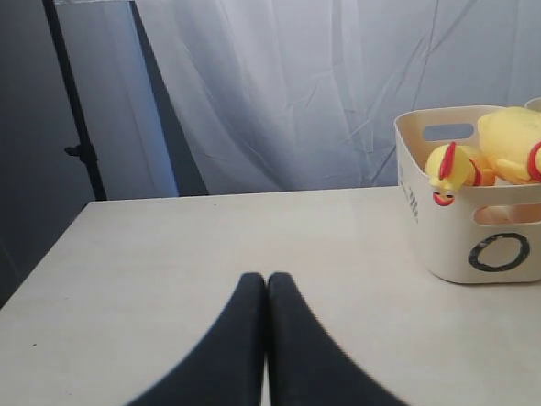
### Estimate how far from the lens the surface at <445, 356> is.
~48.2 cm

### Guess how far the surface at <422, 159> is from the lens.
~71.9 cm

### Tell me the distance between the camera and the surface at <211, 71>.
~92.6 cm

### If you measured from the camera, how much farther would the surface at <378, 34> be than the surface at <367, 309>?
~24.5 cm

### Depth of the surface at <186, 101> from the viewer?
~100.6 cm

